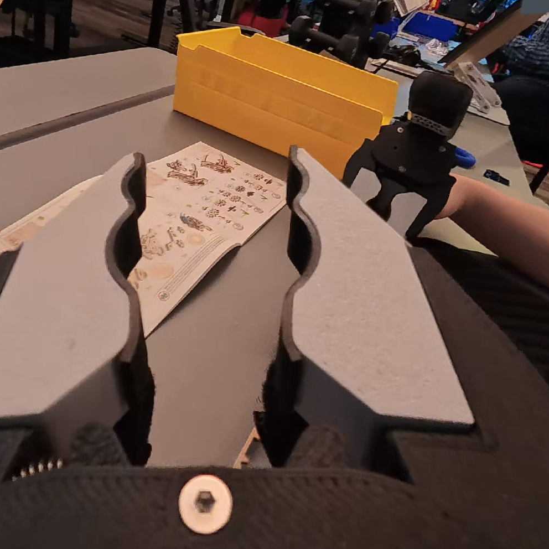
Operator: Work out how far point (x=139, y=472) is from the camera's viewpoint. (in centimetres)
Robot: 5.7 centimeters
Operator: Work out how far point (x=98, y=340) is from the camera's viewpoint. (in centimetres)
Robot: 7.4 centimeters
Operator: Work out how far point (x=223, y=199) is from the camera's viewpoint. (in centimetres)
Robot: 44.4 centimeters
